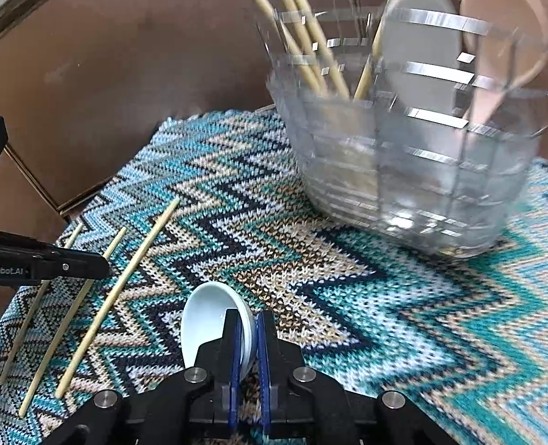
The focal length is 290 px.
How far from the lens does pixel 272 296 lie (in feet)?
0.532

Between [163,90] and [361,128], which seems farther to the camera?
[163,90]

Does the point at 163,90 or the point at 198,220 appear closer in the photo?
the point at 198,220

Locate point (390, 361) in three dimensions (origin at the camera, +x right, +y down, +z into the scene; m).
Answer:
(0.059, 0.066, 0.122)

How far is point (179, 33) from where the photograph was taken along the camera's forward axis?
0.975 ft

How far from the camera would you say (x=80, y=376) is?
0.146m

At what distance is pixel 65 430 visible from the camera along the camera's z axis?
0.131 ft

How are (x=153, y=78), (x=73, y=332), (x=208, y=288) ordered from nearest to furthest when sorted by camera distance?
(x=208, y=288) → (x=73, y=332) → (x=153, y=78)

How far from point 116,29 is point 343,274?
37.1 cm

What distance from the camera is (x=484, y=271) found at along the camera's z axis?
13.8 cm

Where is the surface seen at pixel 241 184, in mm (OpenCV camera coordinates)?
(-26, -31, 236)

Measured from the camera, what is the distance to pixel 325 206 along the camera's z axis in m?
0.186

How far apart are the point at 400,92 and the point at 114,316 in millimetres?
215

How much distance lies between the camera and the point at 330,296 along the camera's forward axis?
6.06 inches

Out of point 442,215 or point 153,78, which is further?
point 153,78

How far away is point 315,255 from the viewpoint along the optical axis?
17.5 cm

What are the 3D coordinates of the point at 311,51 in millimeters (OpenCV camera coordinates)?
(21, -88, 130)

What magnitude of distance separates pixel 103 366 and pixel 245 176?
7.27 inches

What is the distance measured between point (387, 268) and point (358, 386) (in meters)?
0.069

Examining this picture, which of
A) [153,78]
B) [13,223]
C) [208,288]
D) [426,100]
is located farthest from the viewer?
[13,223]

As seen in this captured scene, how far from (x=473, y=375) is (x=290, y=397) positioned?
0.104m

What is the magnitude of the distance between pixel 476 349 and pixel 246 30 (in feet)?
1.331

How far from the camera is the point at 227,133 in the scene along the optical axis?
0.303m
